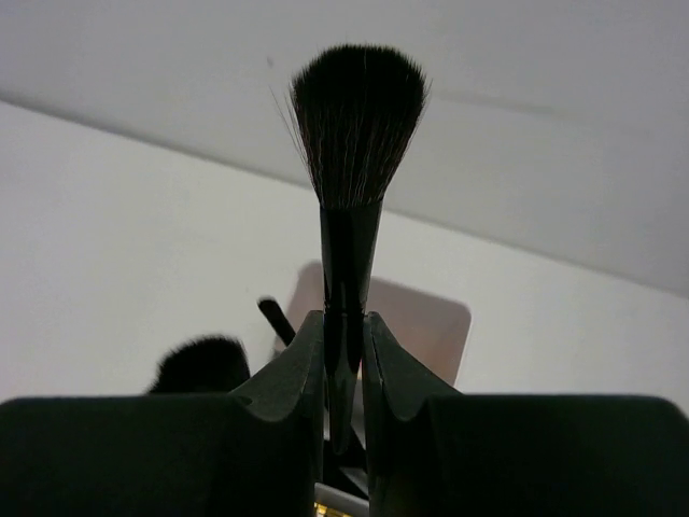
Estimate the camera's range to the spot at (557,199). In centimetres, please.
Around 36.6 cm.
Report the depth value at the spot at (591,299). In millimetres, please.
Around 385 mm.
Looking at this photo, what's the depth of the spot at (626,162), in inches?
Around 12.7 in.
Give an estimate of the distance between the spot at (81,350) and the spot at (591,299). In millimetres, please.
Around 441 mm.
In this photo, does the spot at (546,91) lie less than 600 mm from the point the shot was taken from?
Yes.
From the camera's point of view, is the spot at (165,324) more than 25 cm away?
Yes.
